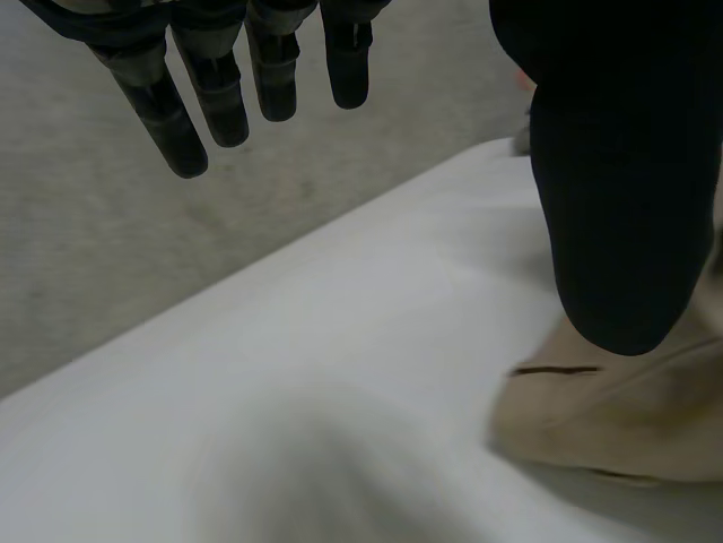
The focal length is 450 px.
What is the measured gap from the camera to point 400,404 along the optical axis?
30.3 centimetres

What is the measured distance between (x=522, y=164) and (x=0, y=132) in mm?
703

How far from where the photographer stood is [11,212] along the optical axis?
54.0 cm

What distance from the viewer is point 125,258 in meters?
0.629

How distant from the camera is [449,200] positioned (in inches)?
25.02

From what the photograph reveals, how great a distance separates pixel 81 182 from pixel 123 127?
3.64 inches

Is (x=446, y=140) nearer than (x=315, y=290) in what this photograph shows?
No

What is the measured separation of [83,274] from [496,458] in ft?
1.926

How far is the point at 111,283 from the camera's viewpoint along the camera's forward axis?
62.4cm

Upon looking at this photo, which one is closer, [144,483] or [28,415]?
[144,483]

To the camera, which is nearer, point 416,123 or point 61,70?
point 61,70

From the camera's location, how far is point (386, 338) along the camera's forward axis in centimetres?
37.4

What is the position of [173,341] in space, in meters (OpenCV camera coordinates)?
(-0.226, 0.078, 0.527)

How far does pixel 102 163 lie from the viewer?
58.9cm

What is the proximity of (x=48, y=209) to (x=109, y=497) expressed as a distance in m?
0.407

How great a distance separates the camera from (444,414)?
0.283 m

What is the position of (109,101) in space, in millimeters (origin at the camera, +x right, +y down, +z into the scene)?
(-333, -229, 578)
